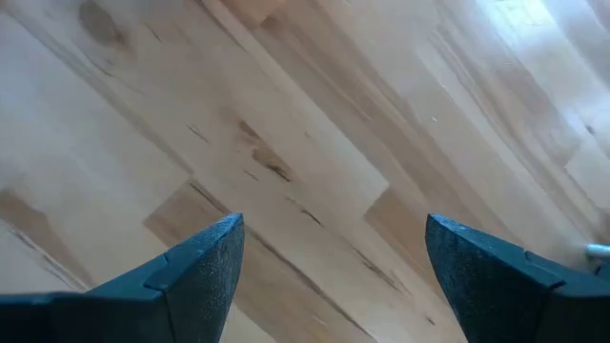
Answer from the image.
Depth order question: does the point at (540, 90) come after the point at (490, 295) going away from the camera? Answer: yes
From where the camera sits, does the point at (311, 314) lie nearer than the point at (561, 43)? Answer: yes
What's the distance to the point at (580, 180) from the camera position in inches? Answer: 11.0 inches
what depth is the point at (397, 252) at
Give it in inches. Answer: 9.0 inches
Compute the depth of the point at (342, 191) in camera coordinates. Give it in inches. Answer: 8.6 inches
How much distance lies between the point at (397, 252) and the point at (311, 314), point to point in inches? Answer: 3.0 inches
